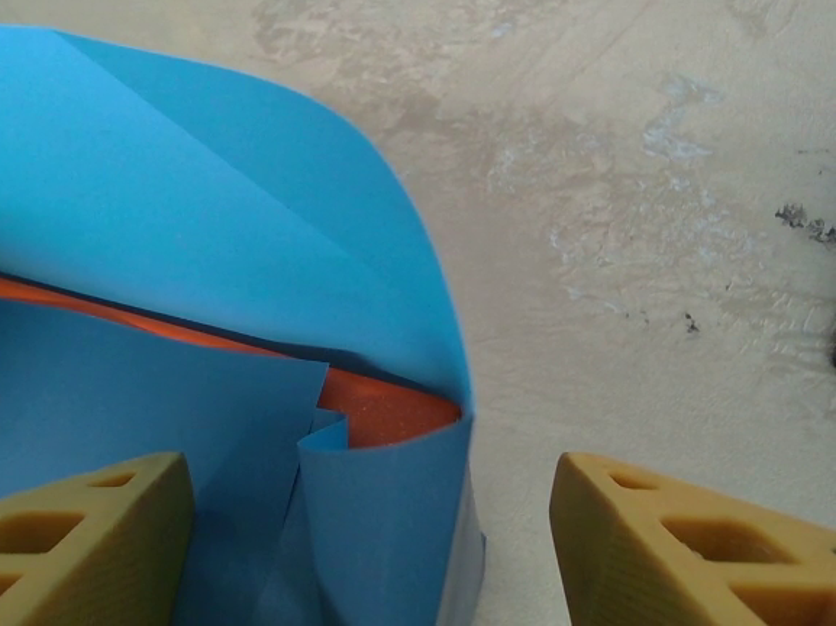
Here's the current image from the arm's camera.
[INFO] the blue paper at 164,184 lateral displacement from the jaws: 3.0 cm left
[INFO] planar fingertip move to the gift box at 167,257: 3.4 cm left / 3.3 cm up
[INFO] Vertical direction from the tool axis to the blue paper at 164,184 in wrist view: Up
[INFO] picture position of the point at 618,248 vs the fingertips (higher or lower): Higher
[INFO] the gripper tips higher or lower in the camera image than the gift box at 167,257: Lower
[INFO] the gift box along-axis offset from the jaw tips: 1.6 cm
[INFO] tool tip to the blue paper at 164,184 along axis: 0.9 cm
